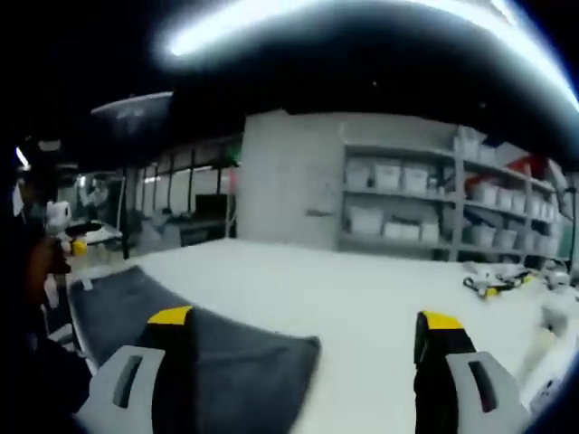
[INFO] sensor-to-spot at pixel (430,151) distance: 5.7 ft
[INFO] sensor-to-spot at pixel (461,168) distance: 5.3 ft
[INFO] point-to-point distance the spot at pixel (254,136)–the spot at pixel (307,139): 3.1 ft
